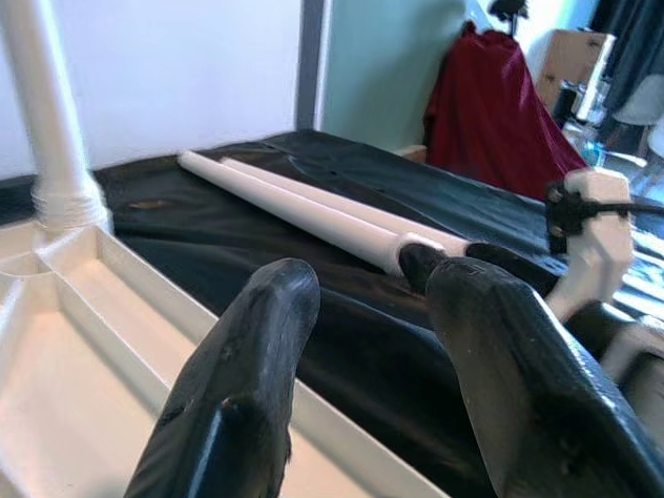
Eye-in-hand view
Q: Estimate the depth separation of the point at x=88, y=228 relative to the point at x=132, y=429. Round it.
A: Around 4 in
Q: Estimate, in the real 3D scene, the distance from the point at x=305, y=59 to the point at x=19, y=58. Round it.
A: Around 25 in
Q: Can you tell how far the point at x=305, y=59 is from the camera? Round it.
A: Around 34 in
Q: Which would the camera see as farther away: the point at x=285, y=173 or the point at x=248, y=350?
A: The point at x=285, y=173
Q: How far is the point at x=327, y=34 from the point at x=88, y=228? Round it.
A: Around 28 in
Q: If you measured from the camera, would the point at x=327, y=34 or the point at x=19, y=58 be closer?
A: The point at x=19, y=58
